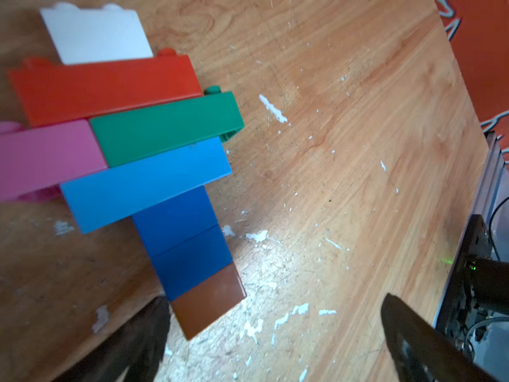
Does the extended centerline of the gripper come within 2 inches of the blue block at 149,158? (yes/no)
No
How much reach is still needed along the approach axis to get level with the blue block at 149,158 in inches? Tell me briefly.
0.9 inches from the fingertips.
